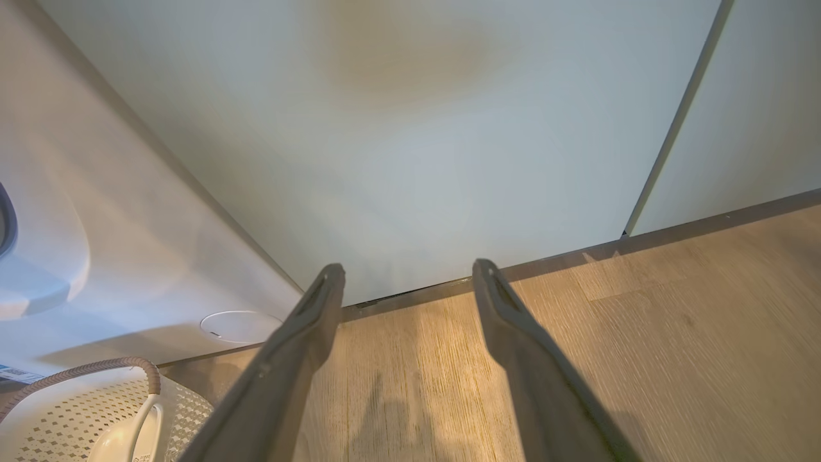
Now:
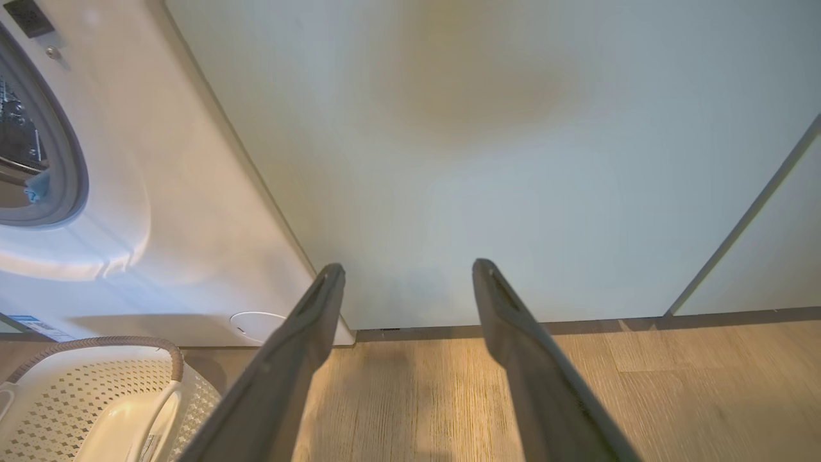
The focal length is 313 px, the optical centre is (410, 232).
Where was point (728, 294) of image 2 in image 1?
[677, 206]
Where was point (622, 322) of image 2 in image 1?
[585, 254]
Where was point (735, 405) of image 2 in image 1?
[701, 311]
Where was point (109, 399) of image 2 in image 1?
[99, 430]
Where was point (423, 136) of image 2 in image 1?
[334, 93]
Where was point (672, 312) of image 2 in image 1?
[628, 233]
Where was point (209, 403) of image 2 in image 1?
[196, 411]
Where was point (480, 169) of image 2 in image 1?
[402, 118]
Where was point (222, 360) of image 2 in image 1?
[206, 369]
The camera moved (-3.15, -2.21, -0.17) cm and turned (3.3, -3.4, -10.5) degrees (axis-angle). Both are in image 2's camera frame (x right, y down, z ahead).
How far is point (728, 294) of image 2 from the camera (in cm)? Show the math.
In image 1: (677, 206)
Lens distortion: too large to triangulate
Depth by eye ~ 35.9 cm
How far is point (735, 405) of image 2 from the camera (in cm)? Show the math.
In image 1: (701, 311)
Lens distortion: too large to triangulate
Depth by eye ~ 38.4 cm
